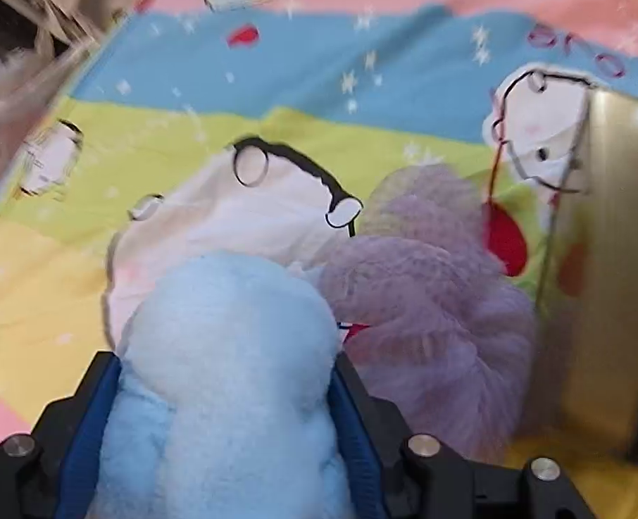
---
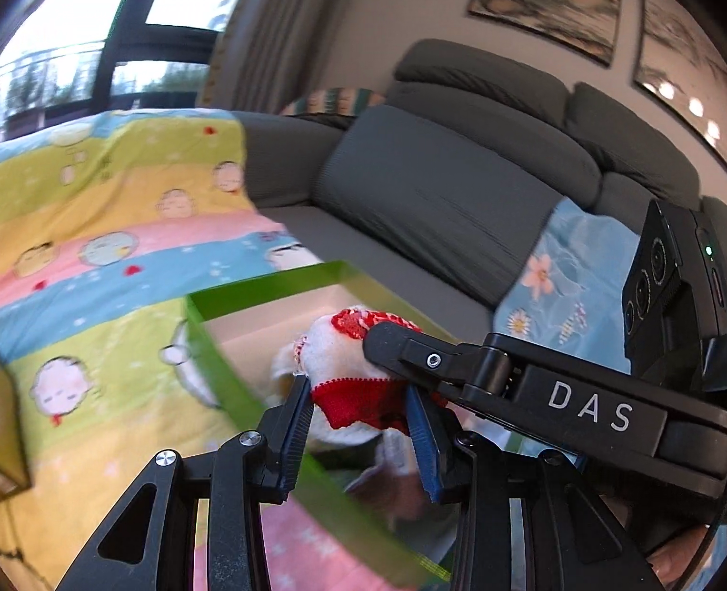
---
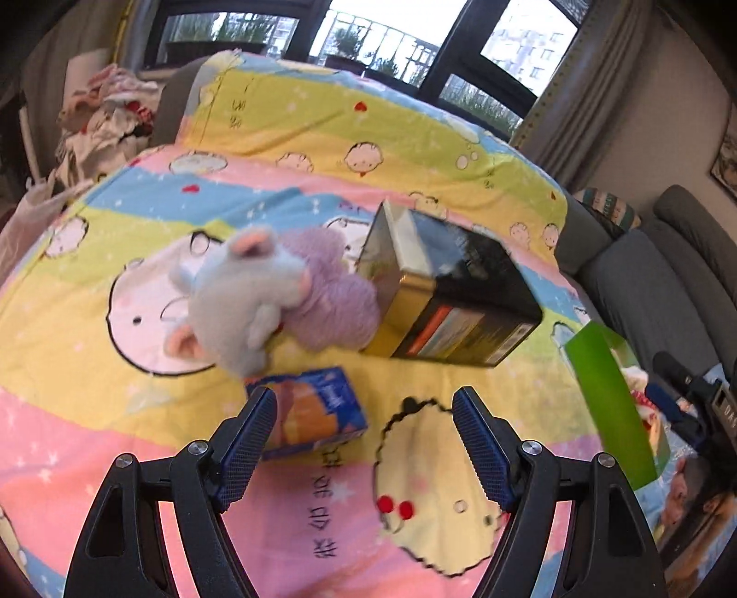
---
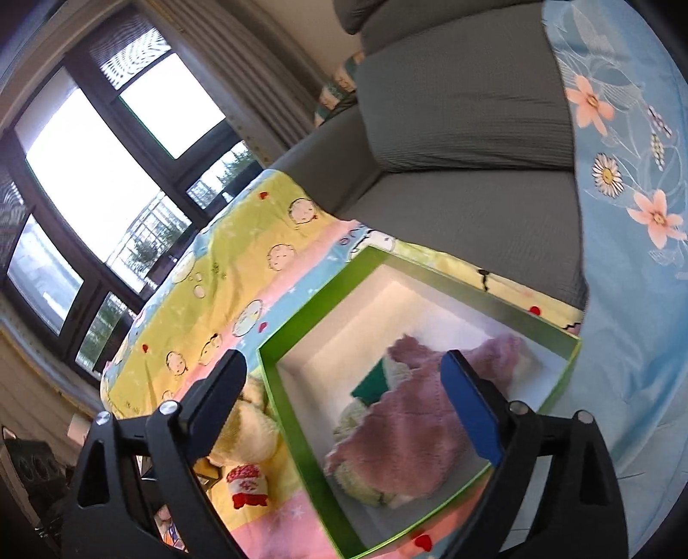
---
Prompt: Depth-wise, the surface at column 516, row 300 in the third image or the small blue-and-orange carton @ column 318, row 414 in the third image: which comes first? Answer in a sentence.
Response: Between the surface at column 516, row 300 in the third image and the small blue-and-orange carton @ column 318, row 414 in the third image, the one that comes first in depth is the small blue-and-orange carton @ column 318, row 414 in the third image.

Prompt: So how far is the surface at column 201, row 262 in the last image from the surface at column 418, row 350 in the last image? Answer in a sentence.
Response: The actual distance between the surface at column 201, row 262 in the last image and the surface at column 418, row 350 in the last image is close to 63.0 centimetres.

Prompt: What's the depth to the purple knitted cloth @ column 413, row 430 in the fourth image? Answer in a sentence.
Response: From where the picture was taken, the purple knitted cloth @ column 413, row 430 in the fourth image is about 16.0 centimetres away.

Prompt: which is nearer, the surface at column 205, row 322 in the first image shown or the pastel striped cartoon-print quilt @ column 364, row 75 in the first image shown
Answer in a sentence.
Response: The surface at column 205, row 322 in the first image shown and the pastel striped cartoon-print quilt @ column 364, row 75 in the first image shown differ in depth, and the closer of them is the surface at column 205, row 322 in the first image shown.

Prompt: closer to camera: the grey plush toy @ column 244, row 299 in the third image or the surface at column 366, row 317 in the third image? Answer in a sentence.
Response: In the depth comparison of the grey plush toy @ column 244, row 299 in the third image and the surface at column 366, row 317 in the third image, the closer one is the grey plush toy @ column 244, row 299 in the third image.

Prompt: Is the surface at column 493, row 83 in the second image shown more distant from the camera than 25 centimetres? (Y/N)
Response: Y.

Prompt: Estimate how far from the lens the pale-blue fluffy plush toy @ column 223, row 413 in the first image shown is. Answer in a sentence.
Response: The camera sees the pale-blue fluffy plush toy @ column 223, row 413 in the first image shown at a depth of 8.4 centimetres.

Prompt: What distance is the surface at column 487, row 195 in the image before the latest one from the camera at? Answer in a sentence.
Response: The distance from the camera to the surface at column 487, row 195 in the image before the latest one comes out to 57.6 centimetres.

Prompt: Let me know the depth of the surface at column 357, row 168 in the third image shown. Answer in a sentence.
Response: The camera sees the surface at column 357, row 168 in the third image shown at a depth of 50.9 centimetres.

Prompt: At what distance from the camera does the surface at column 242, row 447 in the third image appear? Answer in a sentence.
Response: The distance between the lens and the surface at column 242, row 447 in the third image is 7.7 centimetres.

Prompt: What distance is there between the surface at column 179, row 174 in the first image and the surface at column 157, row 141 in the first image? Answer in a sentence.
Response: Measured in 3D, the distance from the surface at column 179, row 174 in the first image to the surface at column 157, row 141 in the first image is 4.2 centimetres.

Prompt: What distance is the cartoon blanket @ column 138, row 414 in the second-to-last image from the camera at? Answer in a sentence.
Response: The camera sees the cartoon blanket @ column 138, row 414 in the second-to-last image at a depth of 13.7 centimetres.

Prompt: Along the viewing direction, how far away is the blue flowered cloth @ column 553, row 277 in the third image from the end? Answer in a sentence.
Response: The blue flowered cloth @ column 553, row 277 in the third image from the end is at a depth of 52.4 centimetres.

